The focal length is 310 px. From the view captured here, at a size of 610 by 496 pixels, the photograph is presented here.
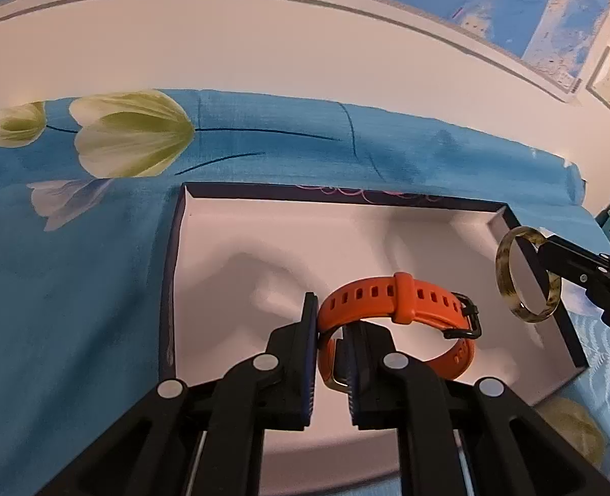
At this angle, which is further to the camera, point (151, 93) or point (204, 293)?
point (151, 93)

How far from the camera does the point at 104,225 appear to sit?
0.189 metres

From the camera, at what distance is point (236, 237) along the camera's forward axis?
0.693 ft

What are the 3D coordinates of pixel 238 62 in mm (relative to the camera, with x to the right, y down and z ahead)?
(-60, -157, 230)

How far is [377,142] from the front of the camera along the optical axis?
29.2 cm

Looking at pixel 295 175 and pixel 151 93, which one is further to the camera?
pixel 295 175

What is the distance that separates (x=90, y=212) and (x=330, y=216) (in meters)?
0.185

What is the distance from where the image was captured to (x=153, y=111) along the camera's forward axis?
0.229 meters

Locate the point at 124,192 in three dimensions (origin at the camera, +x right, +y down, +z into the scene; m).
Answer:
(-0.139, -0.039, 0.208)

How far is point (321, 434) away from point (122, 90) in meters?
0.305

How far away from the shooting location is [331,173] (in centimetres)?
30.1

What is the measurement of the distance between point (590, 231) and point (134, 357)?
603 mm

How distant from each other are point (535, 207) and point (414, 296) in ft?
1.256

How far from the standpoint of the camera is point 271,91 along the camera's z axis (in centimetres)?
25.8

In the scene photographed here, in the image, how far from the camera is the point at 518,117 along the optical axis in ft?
1.056

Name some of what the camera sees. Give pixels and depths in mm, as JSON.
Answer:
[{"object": "orange watch", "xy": [396, 300], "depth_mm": 90}, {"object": "open box", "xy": [275, 240], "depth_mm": 217}]

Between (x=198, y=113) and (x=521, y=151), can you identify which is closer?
(x=198, y=113)

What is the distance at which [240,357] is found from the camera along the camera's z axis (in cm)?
16.5
